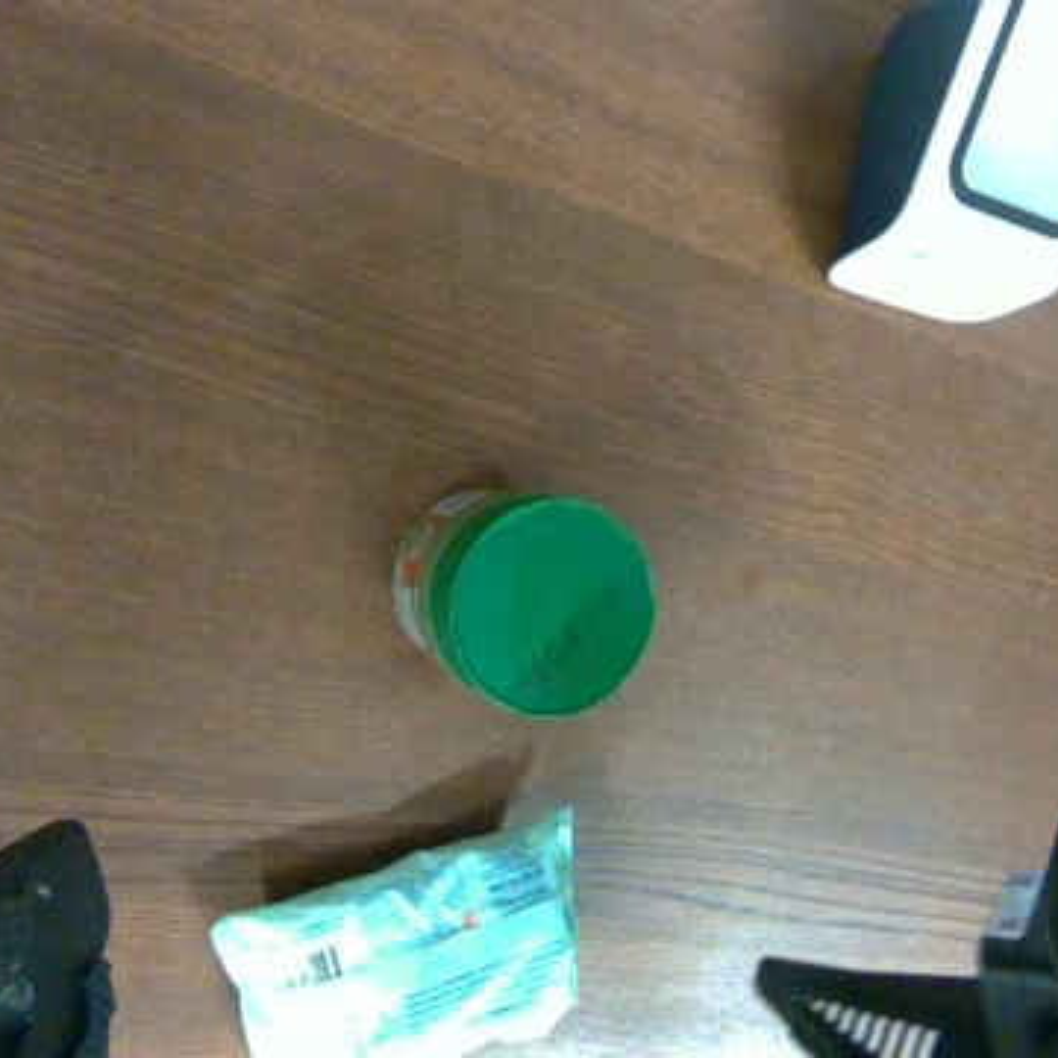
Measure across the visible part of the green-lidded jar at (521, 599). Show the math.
Physical size: about 6.2 cm
Edge pixels: (470, 682), (583, 500)
Size in the image = sqrt((583 - 470)^2 + (682 - 500)^2) = 214 px
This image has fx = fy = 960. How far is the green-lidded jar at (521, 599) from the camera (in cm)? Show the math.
Depth = focal length * physical size / size in the image = 960 * 6.2 / 214 = 27.8 cm
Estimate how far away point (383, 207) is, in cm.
33.5
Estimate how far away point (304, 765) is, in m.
0.337
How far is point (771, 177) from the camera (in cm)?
39.4
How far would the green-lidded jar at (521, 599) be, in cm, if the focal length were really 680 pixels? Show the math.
Depth = focal length * physical size / size in the image = 680 * 6.2 / 214 = 19.7 cm
